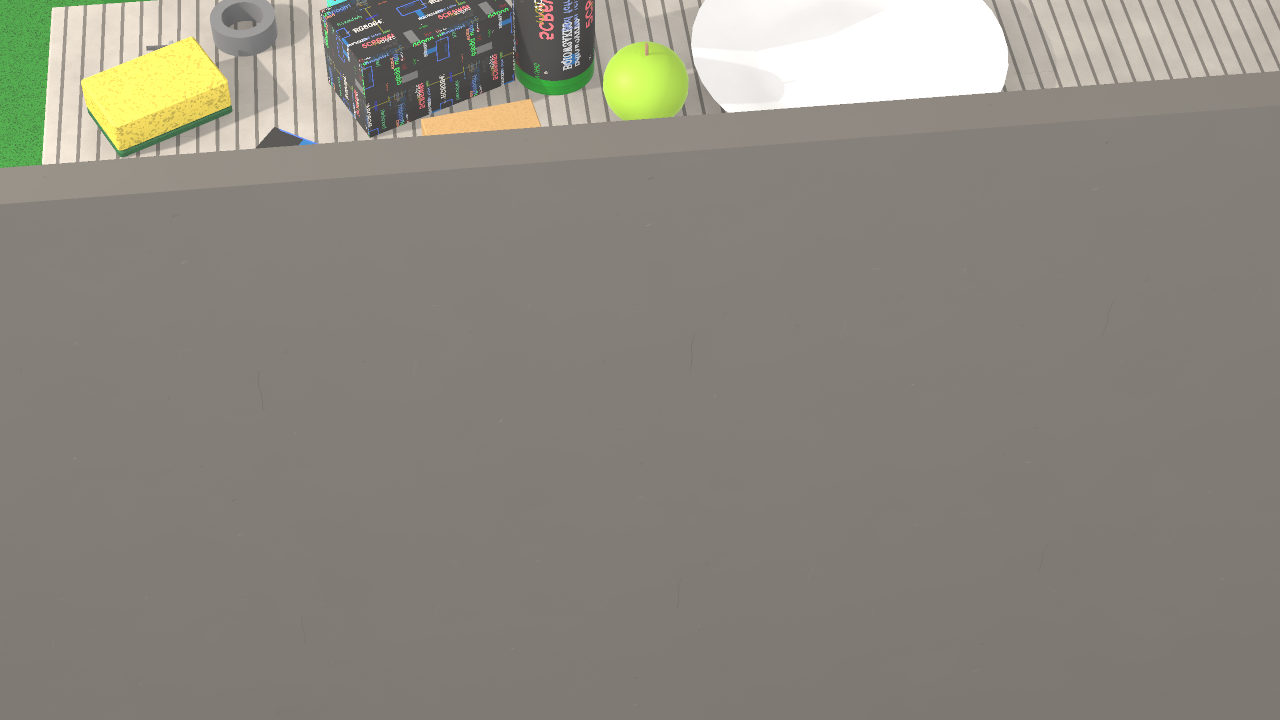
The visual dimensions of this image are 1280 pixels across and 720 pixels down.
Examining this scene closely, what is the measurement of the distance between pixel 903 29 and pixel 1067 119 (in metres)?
0.837

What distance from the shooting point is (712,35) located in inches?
66.73

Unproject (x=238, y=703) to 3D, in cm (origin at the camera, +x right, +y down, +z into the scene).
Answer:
(-20.9, 17.8, 115.5)

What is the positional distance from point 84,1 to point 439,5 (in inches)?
65.10

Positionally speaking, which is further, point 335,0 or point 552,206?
point 335,0

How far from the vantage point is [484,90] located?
1.671 m

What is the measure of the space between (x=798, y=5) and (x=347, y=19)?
0.358 metres

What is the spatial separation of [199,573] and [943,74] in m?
0.829

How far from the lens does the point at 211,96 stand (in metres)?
1.631

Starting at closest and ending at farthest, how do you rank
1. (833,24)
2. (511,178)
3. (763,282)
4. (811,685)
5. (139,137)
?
(511,178) → (763,282) → (811,685) → (139,137) → (833,24)

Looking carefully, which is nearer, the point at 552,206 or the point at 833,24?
the point at 552,206

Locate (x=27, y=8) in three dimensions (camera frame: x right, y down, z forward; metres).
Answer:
(-0.860, -0.494, 3.121)

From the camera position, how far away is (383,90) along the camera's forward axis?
1.613 meters

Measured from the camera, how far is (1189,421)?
42.09 inches

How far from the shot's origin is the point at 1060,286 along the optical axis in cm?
97.9

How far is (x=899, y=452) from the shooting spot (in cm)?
105.9

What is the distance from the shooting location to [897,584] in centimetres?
114.7
